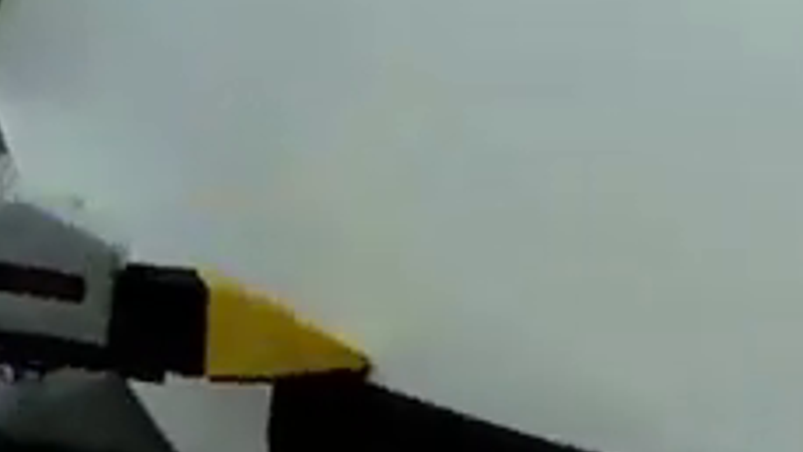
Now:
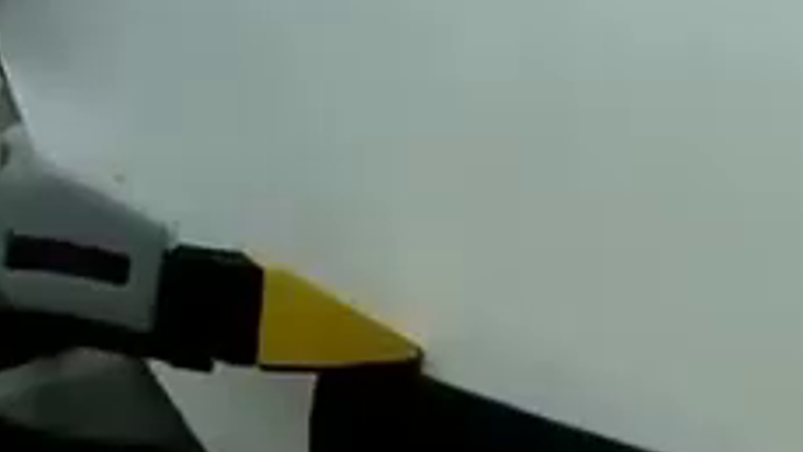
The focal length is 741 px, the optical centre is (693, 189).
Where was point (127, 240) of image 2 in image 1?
[82, 261]
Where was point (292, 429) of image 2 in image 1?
[253, 436]
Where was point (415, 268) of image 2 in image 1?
[365, 273]
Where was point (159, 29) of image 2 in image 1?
[131, 47]
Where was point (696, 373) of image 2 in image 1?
[629, 372]
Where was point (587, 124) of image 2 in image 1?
[523, 126]
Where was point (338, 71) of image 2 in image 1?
[293, 83]
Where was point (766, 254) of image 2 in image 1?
[696, 250]
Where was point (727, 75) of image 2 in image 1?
[657, 72]
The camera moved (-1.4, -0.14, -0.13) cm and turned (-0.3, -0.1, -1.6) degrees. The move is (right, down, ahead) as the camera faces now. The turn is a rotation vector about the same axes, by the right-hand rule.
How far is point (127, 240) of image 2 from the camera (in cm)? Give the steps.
Match in image 1: (82, 261)
Lens distortion: too large to triangulate
Depth ≈ 11.0 cm
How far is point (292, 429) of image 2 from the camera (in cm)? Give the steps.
Match in image 1: (253, 436)
Lens distortion: too large to triangulate
Depth ≈ 18.3 cm
